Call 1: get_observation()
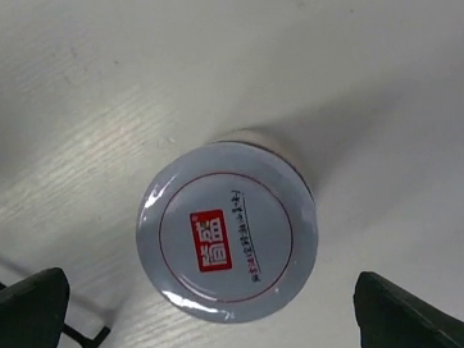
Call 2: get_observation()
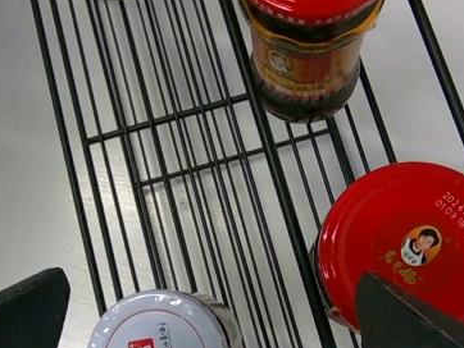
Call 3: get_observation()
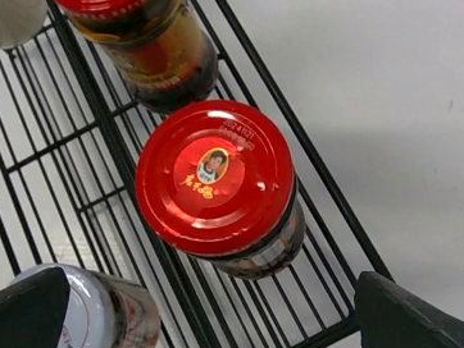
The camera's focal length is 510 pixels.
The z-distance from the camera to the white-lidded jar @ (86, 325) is 0.236 meters.
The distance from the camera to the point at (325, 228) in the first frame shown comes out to 0.256 meters.
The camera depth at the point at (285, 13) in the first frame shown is 0.244 meters.
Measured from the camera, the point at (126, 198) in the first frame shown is 0.267 meters away.
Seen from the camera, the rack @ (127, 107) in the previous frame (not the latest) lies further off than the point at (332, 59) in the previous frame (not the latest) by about 0.250 meters.
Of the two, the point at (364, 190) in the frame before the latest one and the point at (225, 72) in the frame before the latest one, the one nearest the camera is the point at (364, 190) in the frame before the latest one.
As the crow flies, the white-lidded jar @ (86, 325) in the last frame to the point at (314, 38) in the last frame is 0.388 meters.
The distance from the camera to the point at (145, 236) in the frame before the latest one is 0.453 meters.
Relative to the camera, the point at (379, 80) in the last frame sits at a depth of 0.500 meters.
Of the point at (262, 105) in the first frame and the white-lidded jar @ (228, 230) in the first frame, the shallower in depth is the white-lidded jar @ (228, 230) in the first frame.
